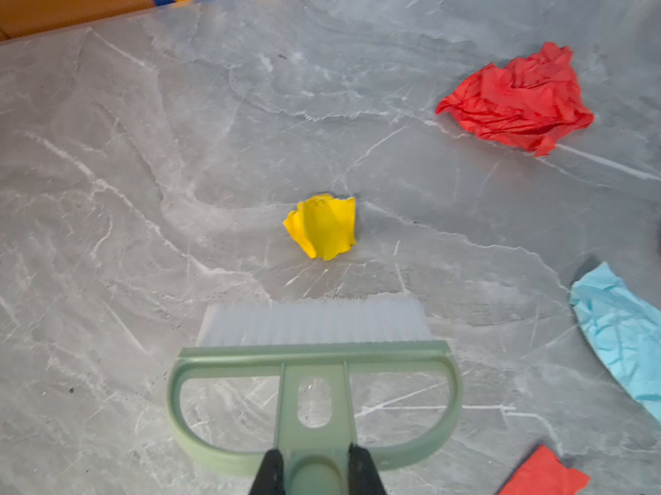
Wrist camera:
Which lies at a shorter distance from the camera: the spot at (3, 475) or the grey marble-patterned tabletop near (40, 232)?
spot at (3, 475)
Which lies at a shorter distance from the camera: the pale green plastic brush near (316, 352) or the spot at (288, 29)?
pale green plastic brush near (316, 352)
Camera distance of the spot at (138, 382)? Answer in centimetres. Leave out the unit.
26.9
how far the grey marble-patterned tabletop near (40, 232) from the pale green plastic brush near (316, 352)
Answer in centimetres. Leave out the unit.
34.6
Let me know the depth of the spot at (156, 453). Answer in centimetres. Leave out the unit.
25.0
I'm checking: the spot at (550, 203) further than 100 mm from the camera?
yes
